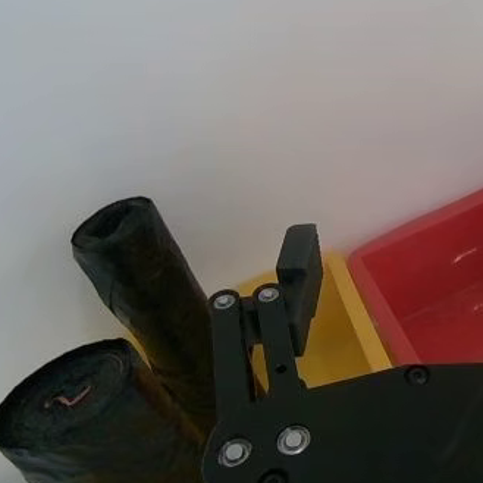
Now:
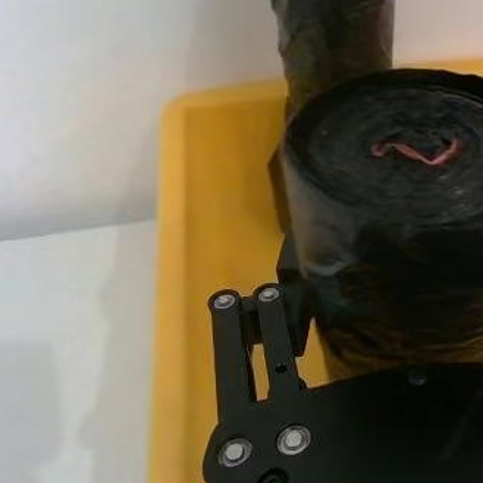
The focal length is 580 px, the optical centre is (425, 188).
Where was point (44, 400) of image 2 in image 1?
out of view
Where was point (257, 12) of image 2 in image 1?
hidden
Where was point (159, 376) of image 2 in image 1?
out of view
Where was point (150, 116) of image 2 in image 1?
hidden
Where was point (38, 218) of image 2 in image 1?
out of view
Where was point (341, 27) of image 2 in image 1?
[140, 296]
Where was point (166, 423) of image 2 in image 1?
out of view
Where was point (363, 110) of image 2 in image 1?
[52, 389]
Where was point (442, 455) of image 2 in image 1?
on the gripper
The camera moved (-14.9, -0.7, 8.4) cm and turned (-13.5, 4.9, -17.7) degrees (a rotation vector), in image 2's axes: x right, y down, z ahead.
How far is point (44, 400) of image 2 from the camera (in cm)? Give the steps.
Same point in image 1: out of view, so can't triangulate
Depth by eye: about 23.6 cm
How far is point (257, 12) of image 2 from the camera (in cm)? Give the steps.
Same point in image 1: hidden, so can't triangulate
Depth by eye: about 26.5 cm
